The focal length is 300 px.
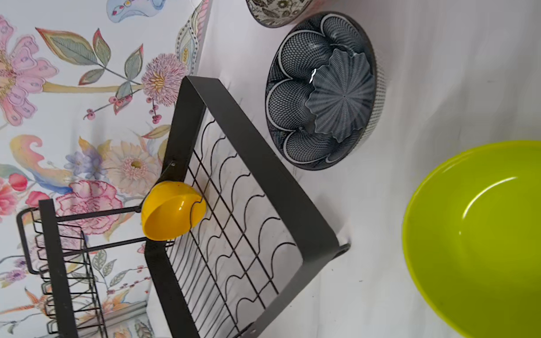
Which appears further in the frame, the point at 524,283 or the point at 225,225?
the point at 225,225

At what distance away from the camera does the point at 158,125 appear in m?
0.588

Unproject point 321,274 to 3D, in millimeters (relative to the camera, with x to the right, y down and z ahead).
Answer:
(55, 113, 338)

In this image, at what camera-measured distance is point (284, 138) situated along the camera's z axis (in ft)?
0.966

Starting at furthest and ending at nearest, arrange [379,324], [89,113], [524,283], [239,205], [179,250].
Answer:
1. [179,250]
2. [89,113]
3. [239,205]
4. [379,324]
5. [524,283]

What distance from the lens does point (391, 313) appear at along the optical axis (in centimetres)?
27.9

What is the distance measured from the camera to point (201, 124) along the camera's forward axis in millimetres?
470

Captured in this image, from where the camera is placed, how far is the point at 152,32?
0.489 meters

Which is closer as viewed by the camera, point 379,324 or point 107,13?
point 379,324

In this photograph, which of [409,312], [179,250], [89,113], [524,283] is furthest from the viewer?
[179,250]

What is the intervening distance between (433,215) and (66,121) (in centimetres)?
54.0

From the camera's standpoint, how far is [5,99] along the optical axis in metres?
0.411

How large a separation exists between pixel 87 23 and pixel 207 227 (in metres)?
0.337

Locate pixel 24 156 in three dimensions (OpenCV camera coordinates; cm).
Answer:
(-42.2, -2.0, 46.9)

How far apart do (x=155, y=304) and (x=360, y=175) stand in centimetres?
75.1

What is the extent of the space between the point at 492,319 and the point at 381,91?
0.495ft

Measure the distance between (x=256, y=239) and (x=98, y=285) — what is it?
621 millimetres

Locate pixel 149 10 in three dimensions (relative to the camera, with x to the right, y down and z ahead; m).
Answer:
(-0.193, -0.230, 0.469)

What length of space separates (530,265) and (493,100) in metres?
0.101

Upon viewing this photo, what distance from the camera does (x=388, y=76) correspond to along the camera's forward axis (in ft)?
0.885

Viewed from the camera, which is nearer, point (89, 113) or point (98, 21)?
point (98, 21)

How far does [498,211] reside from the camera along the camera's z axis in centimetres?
21.0

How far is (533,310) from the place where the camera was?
7.54 inches
